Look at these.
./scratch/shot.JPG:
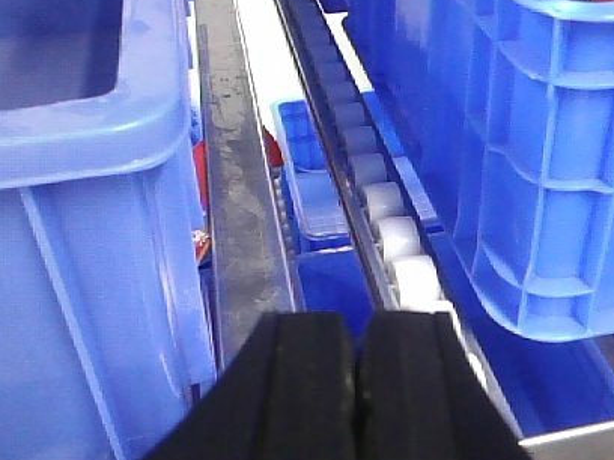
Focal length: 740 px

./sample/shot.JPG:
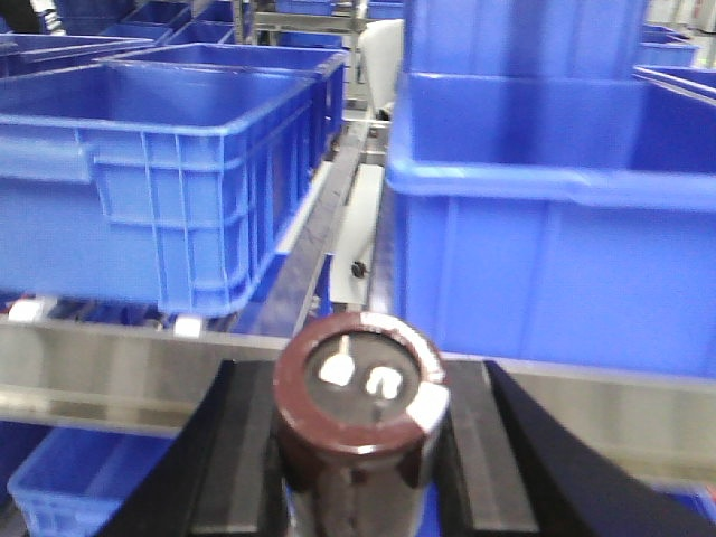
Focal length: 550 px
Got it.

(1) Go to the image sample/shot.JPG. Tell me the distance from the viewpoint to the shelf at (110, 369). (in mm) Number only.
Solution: 456
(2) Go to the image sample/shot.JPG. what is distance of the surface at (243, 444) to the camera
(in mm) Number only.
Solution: 86
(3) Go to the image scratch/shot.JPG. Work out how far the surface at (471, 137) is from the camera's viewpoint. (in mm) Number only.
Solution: 355
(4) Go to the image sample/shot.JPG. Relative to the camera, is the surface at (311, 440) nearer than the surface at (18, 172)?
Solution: Yes
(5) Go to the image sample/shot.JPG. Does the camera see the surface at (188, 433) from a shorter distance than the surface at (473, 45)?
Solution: Yes
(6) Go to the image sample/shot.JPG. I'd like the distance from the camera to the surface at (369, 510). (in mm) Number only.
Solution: 87
